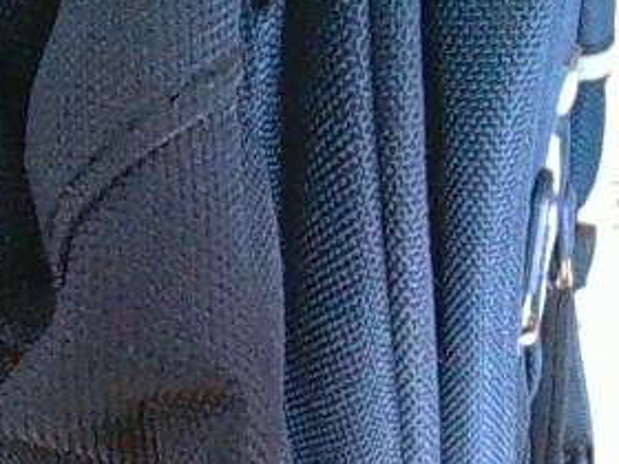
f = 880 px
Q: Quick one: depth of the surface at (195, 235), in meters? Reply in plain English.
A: In camera coordinates, the surface at (195, 235) has a depth of 0.076 meters.
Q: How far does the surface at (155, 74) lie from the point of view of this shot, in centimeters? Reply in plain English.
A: The surface at (155, 74) sits 7.7 centimeters from the camera.
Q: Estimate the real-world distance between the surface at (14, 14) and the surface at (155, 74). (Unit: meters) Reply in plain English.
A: The distance from the surface at (14, 14) to the surface at (155, 74) is 0.021 meters.
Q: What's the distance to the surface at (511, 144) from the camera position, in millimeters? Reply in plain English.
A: The surface at (511, 144) has a depth from the camera of 102 millimeters.
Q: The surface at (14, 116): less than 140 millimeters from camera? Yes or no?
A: Yes.
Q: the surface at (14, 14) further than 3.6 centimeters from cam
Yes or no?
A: Yes.
